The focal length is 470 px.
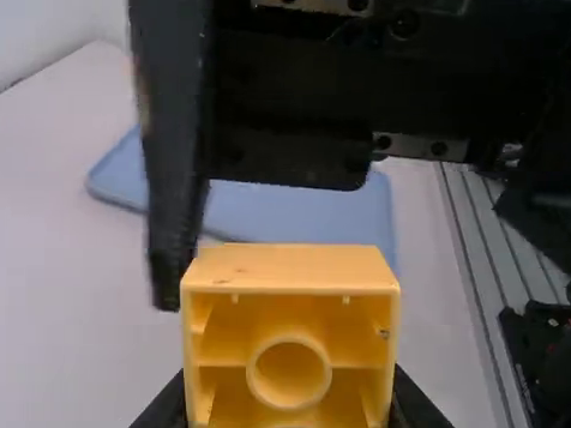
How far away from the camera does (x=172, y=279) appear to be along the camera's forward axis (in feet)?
0.27

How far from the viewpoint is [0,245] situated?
17.49 inches

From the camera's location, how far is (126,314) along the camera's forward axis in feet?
1.39

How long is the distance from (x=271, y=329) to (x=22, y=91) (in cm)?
73.3

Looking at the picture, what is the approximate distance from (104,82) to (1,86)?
15.2 centimetres

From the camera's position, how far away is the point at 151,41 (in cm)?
9.0

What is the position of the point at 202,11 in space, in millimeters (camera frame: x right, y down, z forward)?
(-17, -40, 92)

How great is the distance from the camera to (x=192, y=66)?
0.09 meters

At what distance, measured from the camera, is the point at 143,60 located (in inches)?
3.53

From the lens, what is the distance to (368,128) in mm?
145

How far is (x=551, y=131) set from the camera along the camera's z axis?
13.3 cm

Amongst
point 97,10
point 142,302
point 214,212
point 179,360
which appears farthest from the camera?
point 97,10

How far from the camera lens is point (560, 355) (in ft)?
1.33

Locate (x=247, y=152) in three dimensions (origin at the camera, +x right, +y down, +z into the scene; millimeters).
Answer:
(-12, -19, 146)

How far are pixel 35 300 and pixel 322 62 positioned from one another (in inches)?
14.94

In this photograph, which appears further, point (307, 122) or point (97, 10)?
point (97, 10)

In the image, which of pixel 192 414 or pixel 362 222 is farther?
pixel 362 222

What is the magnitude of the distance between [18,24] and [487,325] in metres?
0.73

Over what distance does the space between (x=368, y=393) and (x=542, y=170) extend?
0.10 meters

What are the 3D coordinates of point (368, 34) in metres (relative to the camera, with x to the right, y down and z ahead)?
(0.022, -0.048, 0.124)

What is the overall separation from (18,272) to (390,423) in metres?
0.44

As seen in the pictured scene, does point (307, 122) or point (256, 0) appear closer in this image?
point (256, 0)

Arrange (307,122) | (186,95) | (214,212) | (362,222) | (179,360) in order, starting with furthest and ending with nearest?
(362,222) > (214,212) > (179,360) > (307,122) > (186,95)
